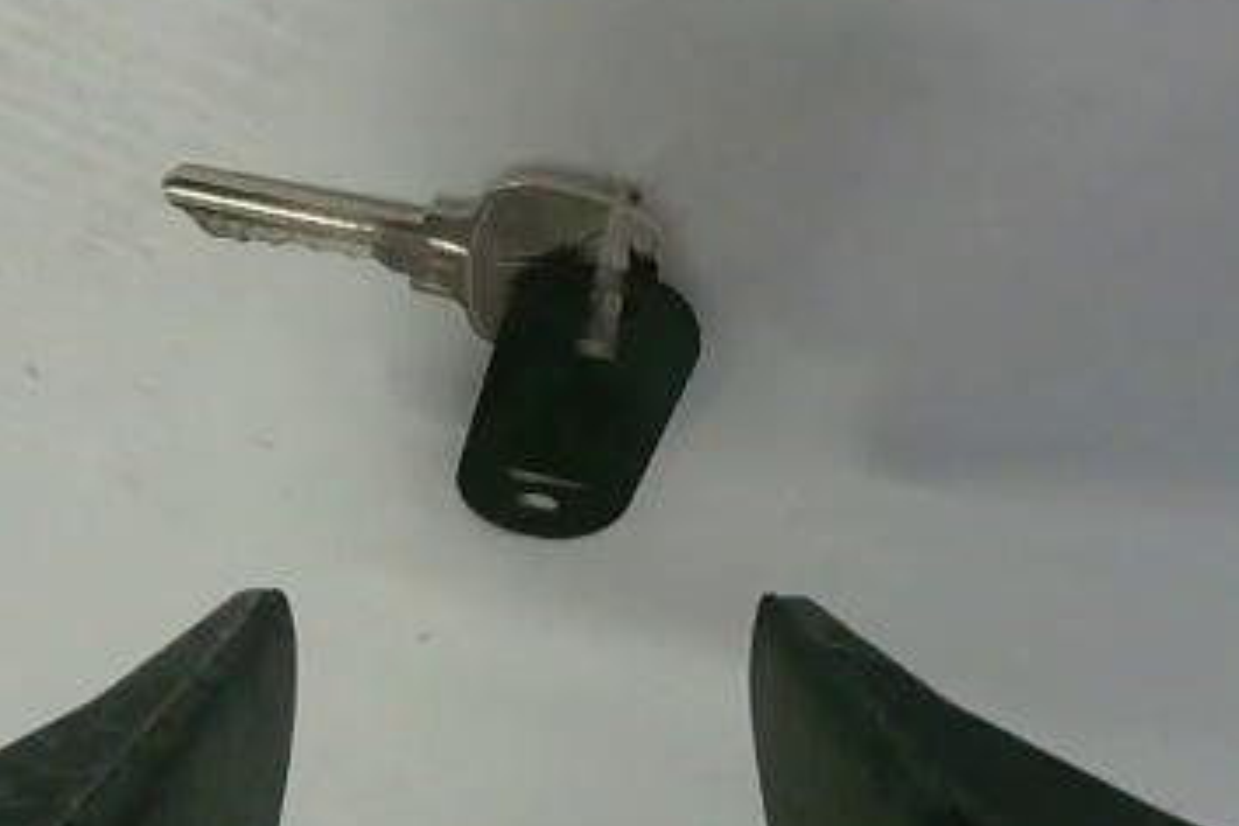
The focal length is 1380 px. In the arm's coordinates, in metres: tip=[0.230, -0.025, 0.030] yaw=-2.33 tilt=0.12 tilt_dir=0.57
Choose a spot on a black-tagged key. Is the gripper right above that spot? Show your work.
Black-tagged key: pixel (565, 432)
Where the gripper would land: (543, 466)
Error right in the picture: about 0.002 m
Error up in the picture: about 0.006 m
Picture right, in the arm's axes = (cos(yaw), sin(yaw)) = (cos(-2.33), sin(-2.33)) = (-0.688, -0.725)
Picture up, in the arm's axes = (-sin(yaw), cos(yaw)) = (0.725, -0.688)
Move = error right * picture right + error up * picture up = 0.002 * (-0.688, -0.725) + 0.006 * (0.725, -0.688) = (0.003, -0.006) m
Target = tip + move = (0.230, -0.025) + (0.003, -0.006) = (0.233, -0.031) m
Length of the move = sqrt(0.003^2 + (-0.006)^2) = 0.007 m
Lined up (within 0.02 m)? 0.007 < 0.02, so yes
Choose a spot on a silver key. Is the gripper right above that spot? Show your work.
Silver key: pixel (463, 250)
Where the gripper would land: (543, 466)
Error right in the picture: about -0.010 m
Error up in the picture: about 0.028 m
Picture right, in the arm's axes = (cos(yaw), sin(yaw)) = (cos(-2.33), sin(-2.33)) = (-0.688, -0.725)
Picture up, in the arm's axes = (-sin(yaw), cos(yaw)) = (0.725, -0.688)
Move = error right * picture right + error up * picture up = -0.010 * (-0.688, -0.725) + 0.028 * (0.725, -0.688) = (0.027, -0.012) m
Target = tip + move = (0.230, -0.025) + (0.027, -0.012) = (0.257, -0.037) m
Length of the move = sqrt(0.027^2 + (-0.012)^2) = 0.030 m
Lined up (within 0.02 m)? 0.030 >= 0.02, so no
